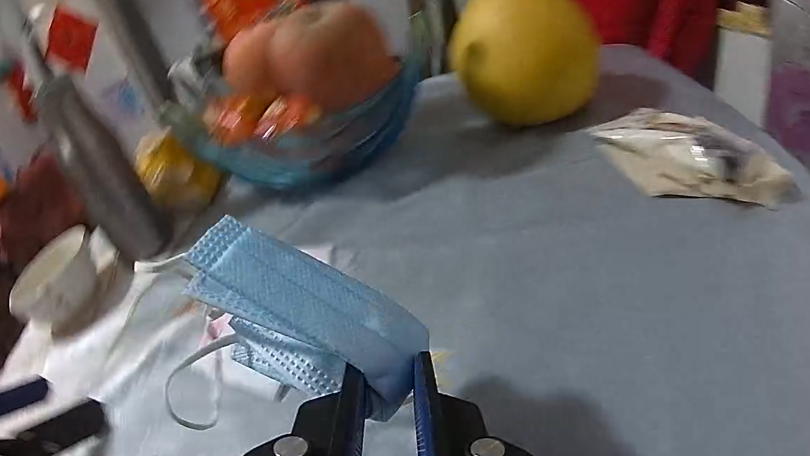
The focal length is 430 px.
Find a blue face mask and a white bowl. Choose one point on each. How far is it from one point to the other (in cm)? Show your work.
Blue face mask: pixel (303, 318), depth ≈ 11.6 cm
White bowl: pixel (56, 283), depth ≈ 30.5 cm
Difference in the image plane ≈ 27.8 cm
Depth difference = 30.5 - 11.6 = 18.9 cm
Straight-line distance = √(difference in the image plane² + depth difference²) = √(27.8² + 18.9²) = 33.6 cm
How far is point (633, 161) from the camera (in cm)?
24.7
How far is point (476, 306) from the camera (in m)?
0.21
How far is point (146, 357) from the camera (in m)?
0.24
